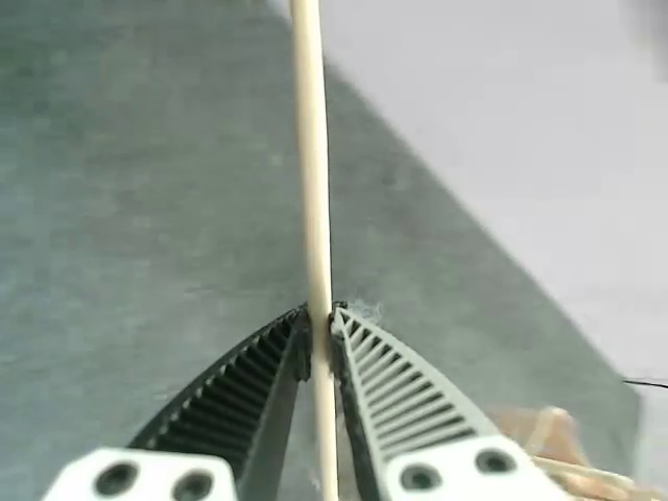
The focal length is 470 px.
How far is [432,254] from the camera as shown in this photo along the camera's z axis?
0.489 metres

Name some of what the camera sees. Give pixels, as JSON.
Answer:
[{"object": "wooden chopstick", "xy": [311, 168]}]

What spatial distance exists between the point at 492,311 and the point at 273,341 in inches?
18.90

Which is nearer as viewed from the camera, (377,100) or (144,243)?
(144,243)

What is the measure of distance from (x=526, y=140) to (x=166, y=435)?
15.36 inches

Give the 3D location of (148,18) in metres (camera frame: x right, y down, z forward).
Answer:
(-0.114, -0.147, 0.309)

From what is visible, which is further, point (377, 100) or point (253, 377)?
point (377, 100)

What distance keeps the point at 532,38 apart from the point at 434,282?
0.788ft

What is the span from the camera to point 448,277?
0.500 meters

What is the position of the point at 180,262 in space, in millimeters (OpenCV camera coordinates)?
(-91, 11, 297)

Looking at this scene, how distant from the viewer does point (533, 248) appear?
1.712ft

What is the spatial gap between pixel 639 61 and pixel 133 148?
32.9cm

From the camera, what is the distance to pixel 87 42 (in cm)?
28.1

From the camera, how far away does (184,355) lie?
292 mm

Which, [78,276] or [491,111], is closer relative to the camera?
[78,276]

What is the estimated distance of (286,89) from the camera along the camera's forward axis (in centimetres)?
37.9

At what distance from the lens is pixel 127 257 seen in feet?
0.909

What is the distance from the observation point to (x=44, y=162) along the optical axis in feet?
0.839
